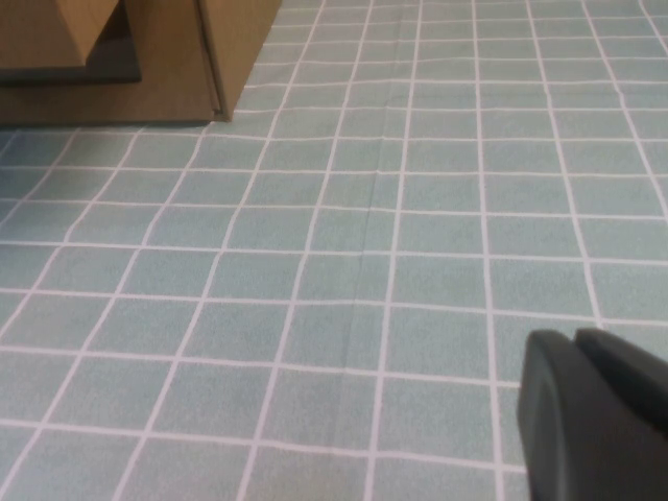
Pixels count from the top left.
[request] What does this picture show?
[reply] It shows a pale blue-green surface with a grid of white lines, a brown box-like object in the top left corner, and a dark gripper part at the bottom right.
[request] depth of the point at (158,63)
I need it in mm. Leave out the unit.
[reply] 443
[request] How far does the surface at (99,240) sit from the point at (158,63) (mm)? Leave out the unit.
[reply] 143
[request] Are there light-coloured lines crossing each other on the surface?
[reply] Yes, they form a grid.
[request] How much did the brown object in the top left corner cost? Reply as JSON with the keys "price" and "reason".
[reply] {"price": null, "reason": "The photo doesn't show what it cost, so I can't tell."}
